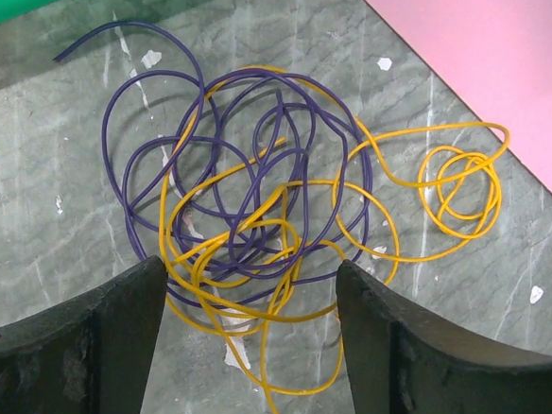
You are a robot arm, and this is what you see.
[request] Please estimate how far the pink board at pixel 549,55 lies ahead of the gripper tips along its pointing axis. Measure in centimeters. Digits only.
[reply] 13.3
[request] Determine the left-right offset of the pink board at pixel 549,55 from the fingertips. Measure in centimeters.
[reply] right: 16.3
